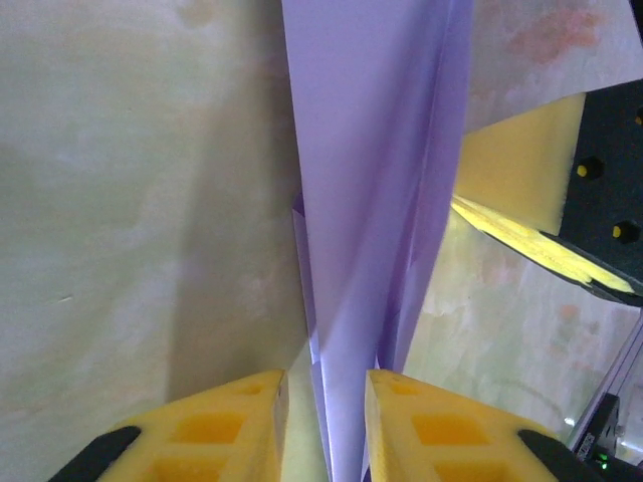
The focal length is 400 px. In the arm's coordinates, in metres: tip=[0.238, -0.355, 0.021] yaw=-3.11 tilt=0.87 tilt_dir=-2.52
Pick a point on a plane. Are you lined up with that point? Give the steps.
Plane: pixel (372, 201)
Going straight down, the gripper lands at: (311, 358)
Gap right in the picture ≈ 0.013 m
Gap up in the picture ≈ 0.040 m
Picture right, in the arm's axes = (cos(yaw), sin(yaw)) = (cos(-3.11), sin(-3.11)) = (-1.000, -0.032)
Picture up, in the arm's axes = (-sin(yaw), cos(yaw)) = (0.032, -1.000)
Move = gap right · picture right + gap up · picture up = 0.013 · (-1.000, -0.032) + 0.040 · (0.032, -1.000) = (-0.012, -0.040) m
Target = tip + move = (0.238, -0.355) + (-0.012, -0.040) = (0.226, -0.395) m
Length of the move = √((-0.012)² + (-0.040)²) = 0.042 m
Lined up (within 0.02 m)? 0.042 ≥ 0.02, so no
